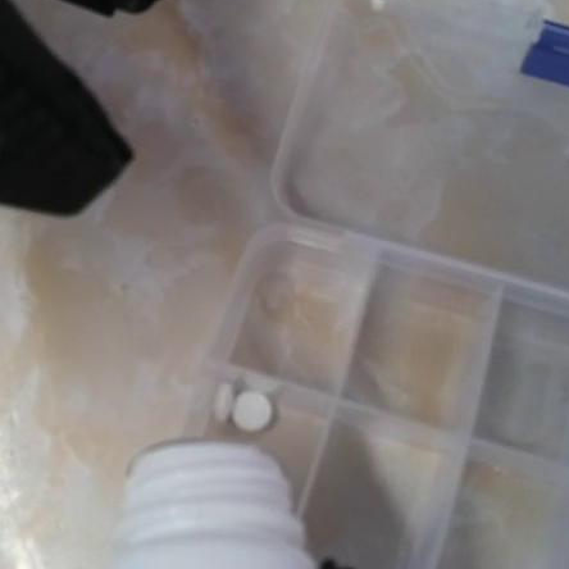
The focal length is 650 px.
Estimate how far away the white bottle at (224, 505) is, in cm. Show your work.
Real span ≈ 2.4 cm
Endpoints: (124, 505), (290, 505)
Span in pixels = 290 - 124 = 166 px
Distance from the camera = focal length · real span / span in pixels = 650 · 2.4 / 166 = 9.4 cm
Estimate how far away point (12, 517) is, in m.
0.135
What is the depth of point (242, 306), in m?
0.146
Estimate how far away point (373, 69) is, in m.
0.165
